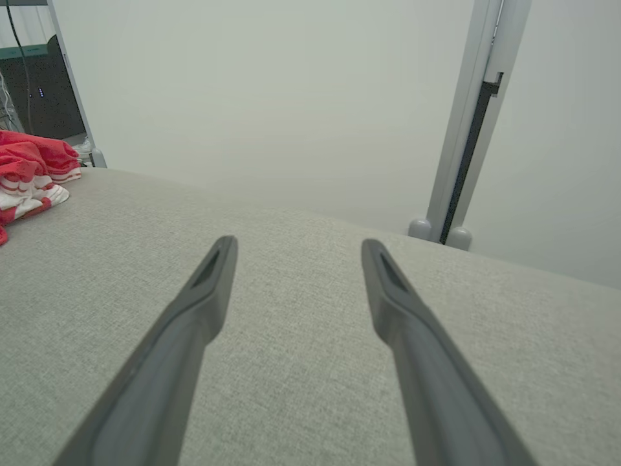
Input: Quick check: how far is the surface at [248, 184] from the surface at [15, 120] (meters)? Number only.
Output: 1.709
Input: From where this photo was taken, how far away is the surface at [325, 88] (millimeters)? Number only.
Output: 559
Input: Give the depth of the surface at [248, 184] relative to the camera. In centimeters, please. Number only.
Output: 74.1
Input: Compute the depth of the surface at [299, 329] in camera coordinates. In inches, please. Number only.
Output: 8.4
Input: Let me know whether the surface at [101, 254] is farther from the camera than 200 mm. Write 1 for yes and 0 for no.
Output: 1
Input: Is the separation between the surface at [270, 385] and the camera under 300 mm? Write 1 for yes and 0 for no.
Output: 1
